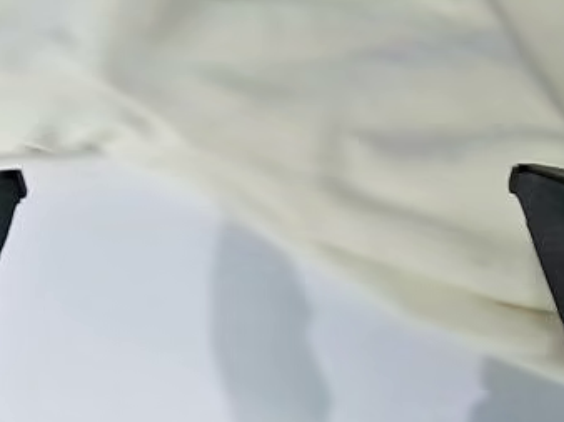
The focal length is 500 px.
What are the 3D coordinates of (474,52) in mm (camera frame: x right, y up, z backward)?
(62, 51, -156)

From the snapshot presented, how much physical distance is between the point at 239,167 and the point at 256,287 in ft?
0.132

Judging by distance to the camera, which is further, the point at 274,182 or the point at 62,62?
the point at 62,62

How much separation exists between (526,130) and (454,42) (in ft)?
0.137

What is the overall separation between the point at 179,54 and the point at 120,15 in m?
0.044

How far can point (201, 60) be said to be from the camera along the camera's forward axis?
7.53 inches

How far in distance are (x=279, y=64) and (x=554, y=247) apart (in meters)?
0.121

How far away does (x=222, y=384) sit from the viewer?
142 millimetres

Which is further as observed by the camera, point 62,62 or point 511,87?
point 62,62

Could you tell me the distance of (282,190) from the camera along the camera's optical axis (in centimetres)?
15.7

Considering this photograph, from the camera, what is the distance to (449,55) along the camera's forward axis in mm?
159

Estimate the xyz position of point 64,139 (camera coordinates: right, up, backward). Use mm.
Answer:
(-84, 28, -198)

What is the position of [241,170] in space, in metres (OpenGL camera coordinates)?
(-0.013, 0.013, -0.164)

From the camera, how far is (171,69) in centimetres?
19.4

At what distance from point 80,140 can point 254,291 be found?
0.097 meters

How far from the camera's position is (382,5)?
0.179 meters

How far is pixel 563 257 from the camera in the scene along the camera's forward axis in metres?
0.083

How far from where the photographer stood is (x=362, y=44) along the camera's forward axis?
17.4 centimetres

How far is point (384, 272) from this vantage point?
0.458 ft

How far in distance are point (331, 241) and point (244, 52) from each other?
0.084m
